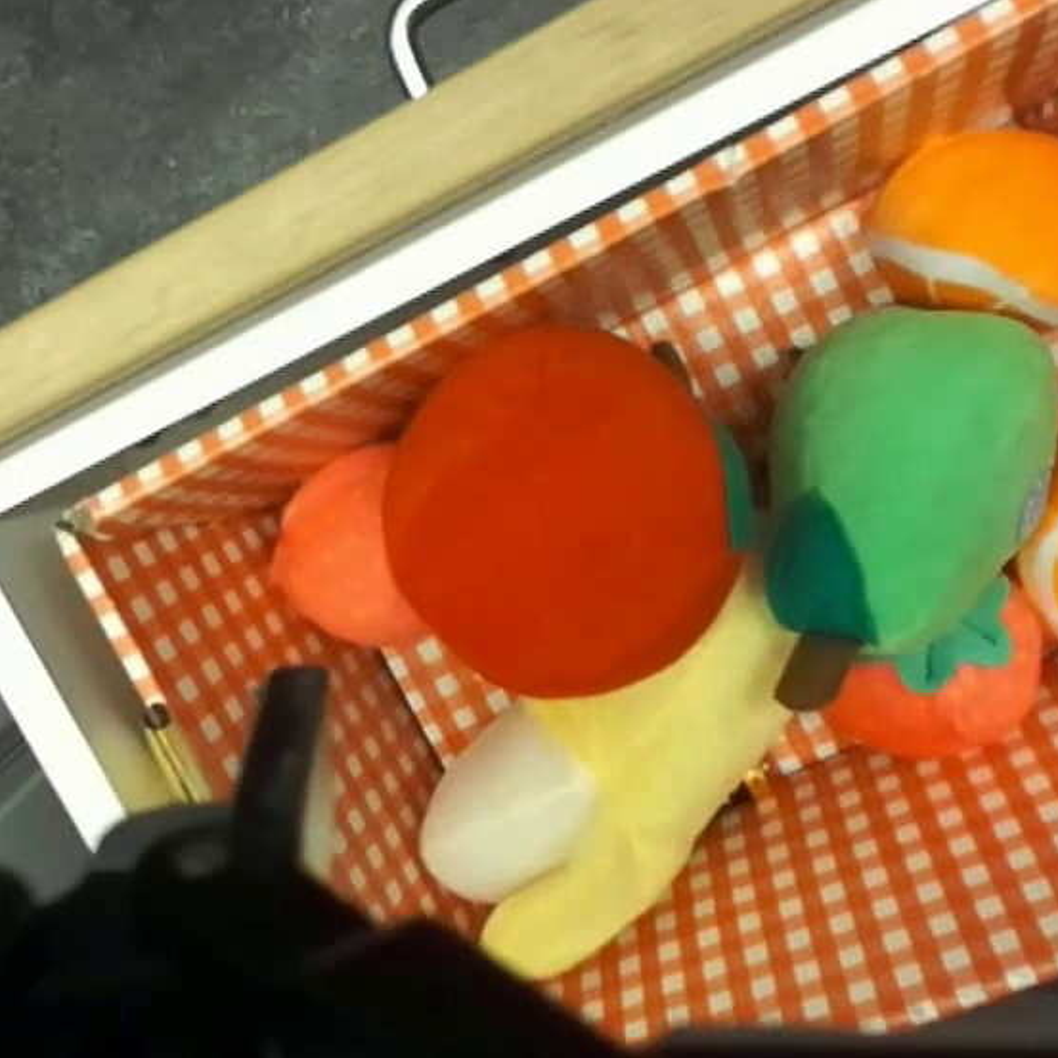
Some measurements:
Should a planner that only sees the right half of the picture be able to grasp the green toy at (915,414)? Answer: yes
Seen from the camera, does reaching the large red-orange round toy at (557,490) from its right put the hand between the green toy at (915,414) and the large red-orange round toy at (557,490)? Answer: yes
